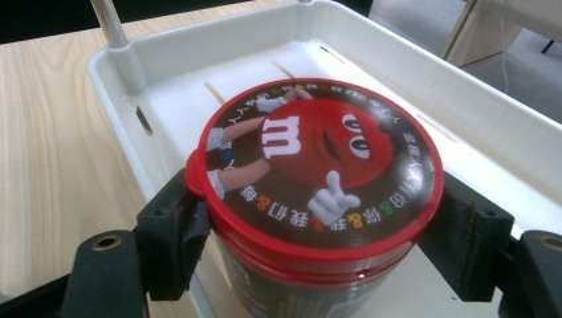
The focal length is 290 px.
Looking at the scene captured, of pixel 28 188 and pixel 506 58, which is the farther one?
pixel 506 58

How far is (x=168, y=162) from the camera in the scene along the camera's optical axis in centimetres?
18.6

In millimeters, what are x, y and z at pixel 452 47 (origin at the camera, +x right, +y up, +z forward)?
(876, 569, 1456)

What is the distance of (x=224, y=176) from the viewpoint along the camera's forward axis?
0.063 metres

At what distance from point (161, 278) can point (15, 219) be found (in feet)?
0.653

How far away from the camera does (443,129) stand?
21.1 centimetres

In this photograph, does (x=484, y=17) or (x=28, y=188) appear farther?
(x=484, y=17)

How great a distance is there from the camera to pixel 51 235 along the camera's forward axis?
18.5cm

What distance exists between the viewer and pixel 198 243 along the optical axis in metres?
0.074

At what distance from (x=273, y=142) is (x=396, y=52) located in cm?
19.6

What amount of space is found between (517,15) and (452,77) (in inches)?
57.65

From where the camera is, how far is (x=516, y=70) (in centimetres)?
152.1

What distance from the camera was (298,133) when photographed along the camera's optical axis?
7.2 cm

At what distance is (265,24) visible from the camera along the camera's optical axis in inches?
9.96

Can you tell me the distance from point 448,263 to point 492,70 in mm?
1870

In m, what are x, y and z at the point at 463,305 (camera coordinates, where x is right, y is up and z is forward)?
(0.087, -0.070, 0.135)

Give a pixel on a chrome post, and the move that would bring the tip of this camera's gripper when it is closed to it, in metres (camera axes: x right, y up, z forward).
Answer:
(109, 23), offset (-0.118, 0.093, 0.070)

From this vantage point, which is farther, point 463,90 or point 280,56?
point 280,56
